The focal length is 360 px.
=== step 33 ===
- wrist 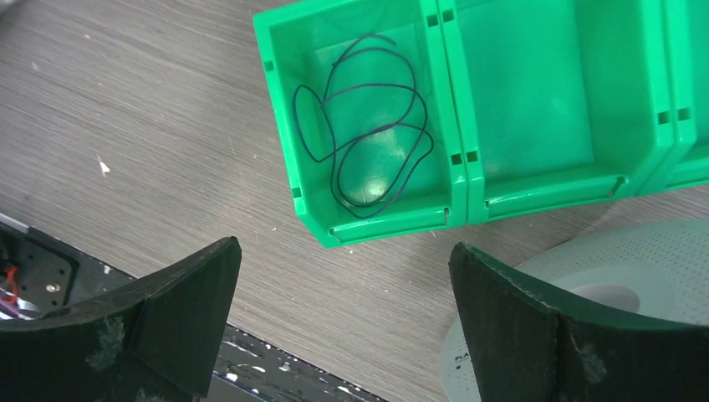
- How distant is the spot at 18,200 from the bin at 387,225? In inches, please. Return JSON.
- {"answer_in": 16.1}
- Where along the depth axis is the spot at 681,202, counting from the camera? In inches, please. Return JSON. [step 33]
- {"answer_in": 11.4}
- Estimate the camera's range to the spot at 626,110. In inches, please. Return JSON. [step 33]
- {"answer_in": 9.4}
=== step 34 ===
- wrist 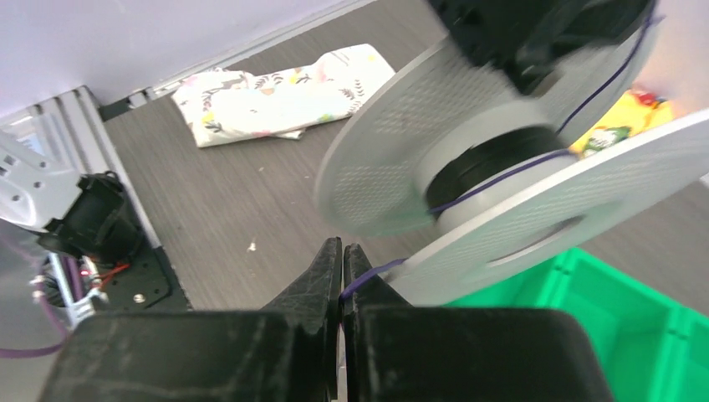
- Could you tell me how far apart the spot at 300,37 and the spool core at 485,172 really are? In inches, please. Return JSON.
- {"answer_in": 23.1}
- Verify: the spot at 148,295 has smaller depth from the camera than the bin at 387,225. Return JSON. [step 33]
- {"answer": true}
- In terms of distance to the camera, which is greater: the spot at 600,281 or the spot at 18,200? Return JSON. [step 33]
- {"answer": "spot at 18,200"}
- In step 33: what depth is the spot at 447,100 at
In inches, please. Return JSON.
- {"answer_in": 9.1}
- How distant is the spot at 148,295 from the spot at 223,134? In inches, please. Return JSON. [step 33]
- {"answer_in": 11.0}
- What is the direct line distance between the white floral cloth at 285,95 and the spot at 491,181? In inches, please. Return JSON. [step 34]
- {"answer_in": 17.8}
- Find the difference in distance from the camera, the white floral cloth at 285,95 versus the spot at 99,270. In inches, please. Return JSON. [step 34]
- {"answer_in": 4.1}
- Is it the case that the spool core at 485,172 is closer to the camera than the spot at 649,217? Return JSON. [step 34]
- {"answer": true}
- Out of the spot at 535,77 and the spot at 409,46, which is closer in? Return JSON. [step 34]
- {"answer": "spot at 535,77"}
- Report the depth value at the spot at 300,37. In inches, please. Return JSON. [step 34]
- {"answer_in": 26.0}
